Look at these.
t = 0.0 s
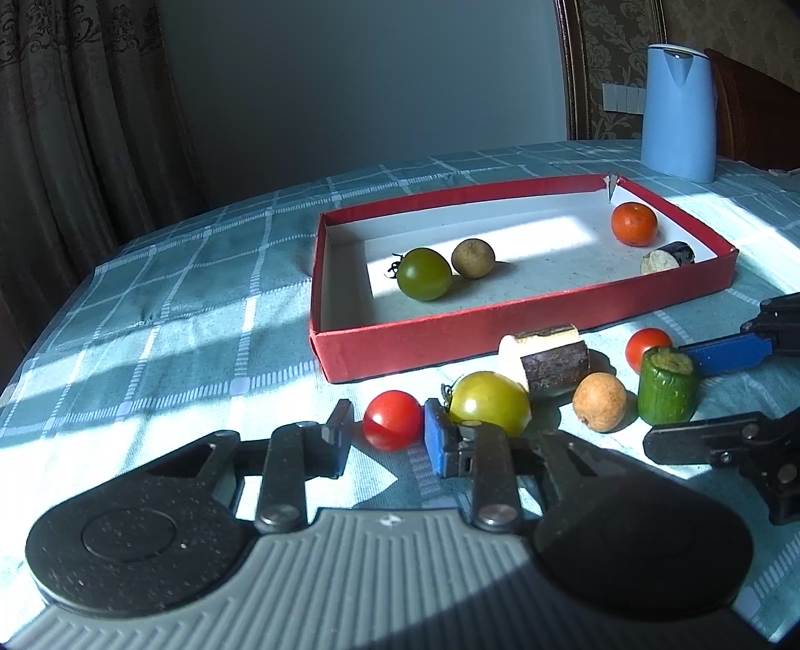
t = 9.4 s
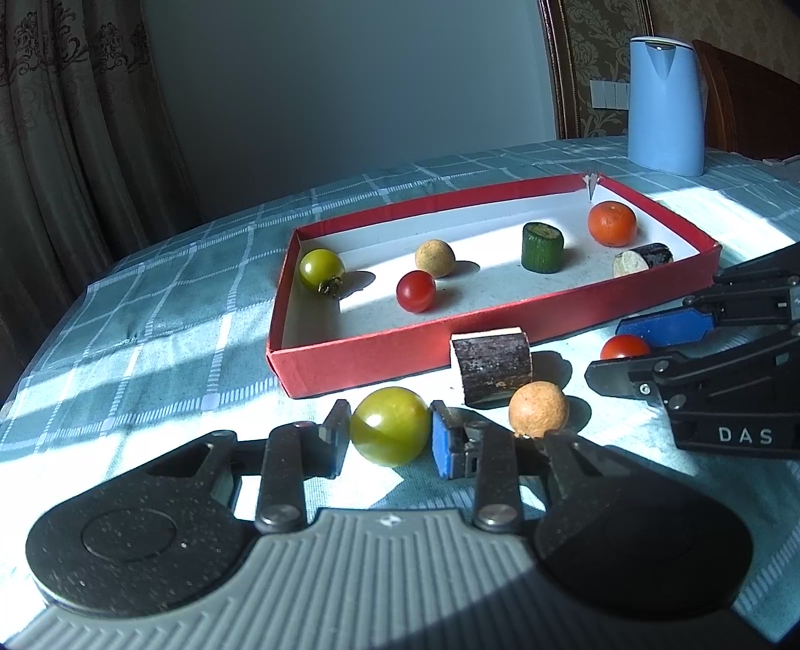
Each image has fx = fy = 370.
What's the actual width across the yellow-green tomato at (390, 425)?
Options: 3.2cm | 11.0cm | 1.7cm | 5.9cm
3.2cm
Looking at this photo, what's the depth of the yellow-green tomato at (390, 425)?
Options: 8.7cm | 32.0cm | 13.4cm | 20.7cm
13.4cm
